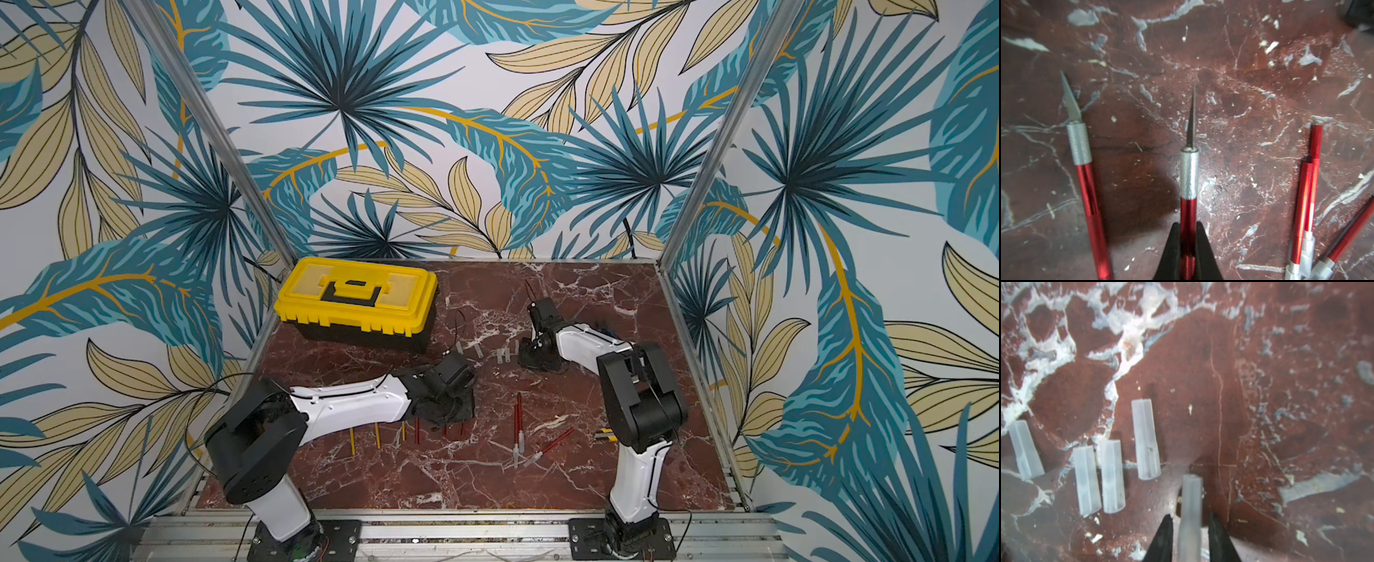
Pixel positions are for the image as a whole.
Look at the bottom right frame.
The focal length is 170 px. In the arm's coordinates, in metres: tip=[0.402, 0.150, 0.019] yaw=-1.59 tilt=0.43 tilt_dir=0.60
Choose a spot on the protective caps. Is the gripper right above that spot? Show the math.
Protective caps: pixel (1111, 475)
Where the gripper would land: (1190, 522)
Gap right in the image ≈ -0.048 m
Gap up in the image ≈ 0.021 m
Image right, in the arm's axes = (cos(yaw), sin(yaw)) = (cos(-1.59), sin(-1.59)) = (-0.019, -1.000)
Image up, in the arm's axes = (-sin(yaw), cos(yaw)) = (1.000, -0.019)
Move = gap right * image right + gap up * image up = -0.048 * (-0.019, -1.000) + 0.021 * (1.000, -0.019) = (0.022, 0.048) m
New position = tip + move = (0.402, 0.150) + (0.022, 0.048) = (0.424, 0.198) m
Distance to move = sqrt(0.022^2 + 0.048^2) = 0.053 m
Lined up (within 0.02 m)? 0.053 >= 0.02, so no
